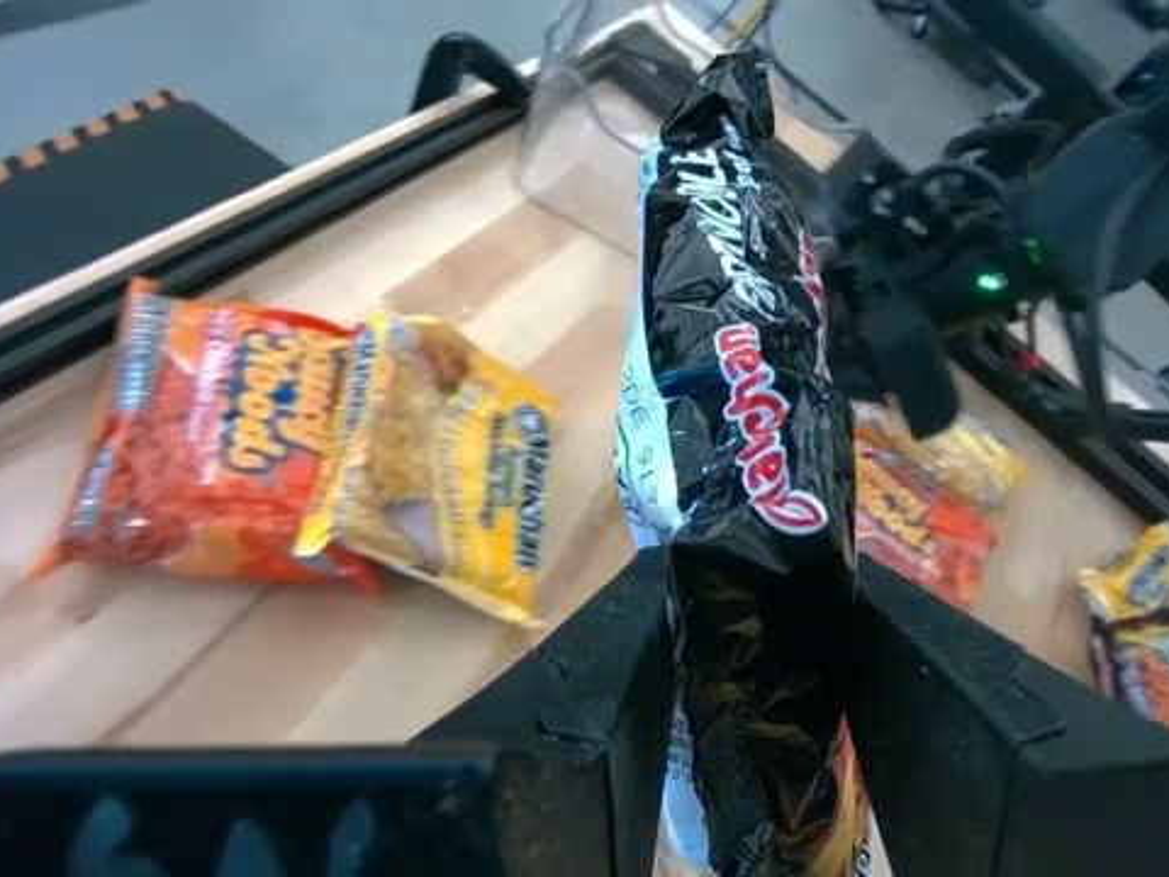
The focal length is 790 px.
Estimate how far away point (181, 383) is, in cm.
32.8
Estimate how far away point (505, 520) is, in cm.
37.5
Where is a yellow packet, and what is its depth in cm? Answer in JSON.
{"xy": [429, 488], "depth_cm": 34.8}
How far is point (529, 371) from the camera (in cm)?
46.7
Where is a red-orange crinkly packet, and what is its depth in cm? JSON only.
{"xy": [193, 495], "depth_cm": 31.2}
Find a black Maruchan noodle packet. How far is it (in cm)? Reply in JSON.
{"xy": [734, 415], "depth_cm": 10.2}
